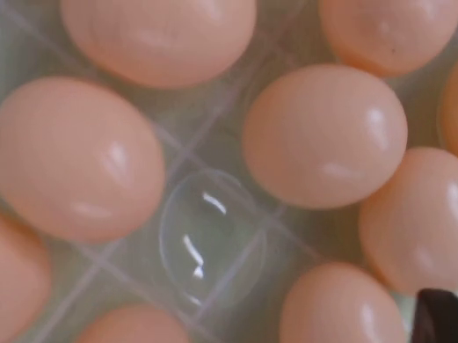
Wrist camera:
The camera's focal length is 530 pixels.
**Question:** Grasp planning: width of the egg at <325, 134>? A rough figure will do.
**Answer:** approximately 5 centimeters

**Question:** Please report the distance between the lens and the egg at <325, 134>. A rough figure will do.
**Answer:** approximately 16 centimeters

